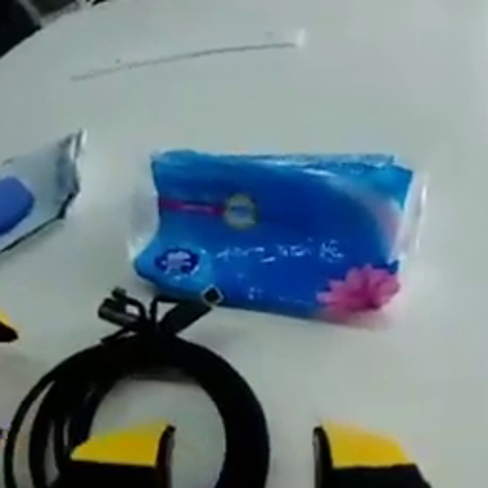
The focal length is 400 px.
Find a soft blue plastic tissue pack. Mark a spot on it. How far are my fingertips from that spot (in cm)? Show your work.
Where the fingertips would meet: pixel (269, 417), depth: about 12.8 cm
Soft blue plastic tissue pack: pixel (273, 231), depth: about 19.7 cm
Forward = object depth - fingertip depth = 19.7 - 12.8 = 6.9 cm
Right of the fingertips: about 0.7 cm
Down from the fingertips: about -6.7 cm
Straight-line distance = sqrt(forward^2 + right^2 + down^2) = sqrt(6.9^2 + 0.7^2 + (-6.7)^2) = 9.6 cm
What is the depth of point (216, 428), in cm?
14.9
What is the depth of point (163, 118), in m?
0.323
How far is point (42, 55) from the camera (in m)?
0.631
